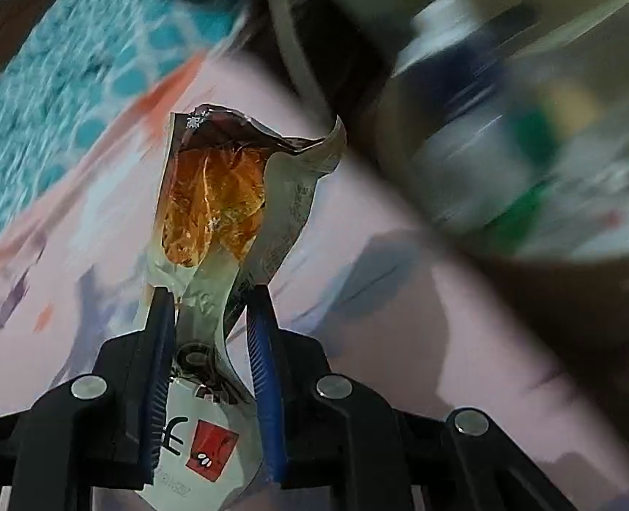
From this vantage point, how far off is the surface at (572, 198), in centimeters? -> 16.3
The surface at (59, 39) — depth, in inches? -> 64.1
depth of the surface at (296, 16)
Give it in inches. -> 21.3
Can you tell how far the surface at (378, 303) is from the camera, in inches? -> 6.4
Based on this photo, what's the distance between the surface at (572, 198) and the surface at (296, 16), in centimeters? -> 49.4
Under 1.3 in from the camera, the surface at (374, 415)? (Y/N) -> N
